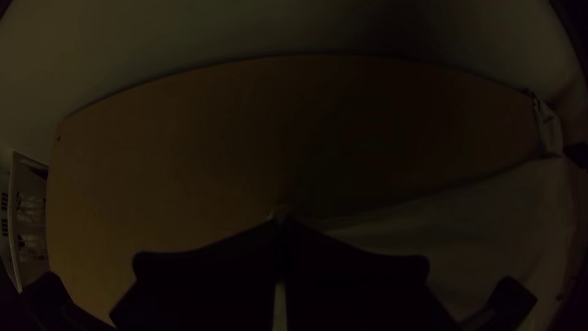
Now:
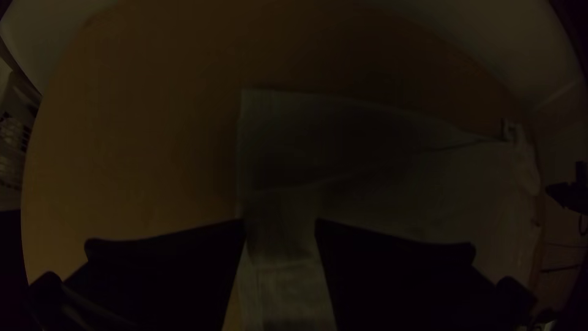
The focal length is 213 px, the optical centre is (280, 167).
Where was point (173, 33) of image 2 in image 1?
[140, 208]
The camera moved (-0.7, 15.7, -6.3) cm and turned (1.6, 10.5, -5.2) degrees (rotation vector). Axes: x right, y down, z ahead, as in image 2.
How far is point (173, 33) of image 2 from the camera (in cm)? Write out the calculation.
Same point in image 1: (140, 208)
Lens distortion: too large to triangulate
Depth by eye ≈ 16.2 cm
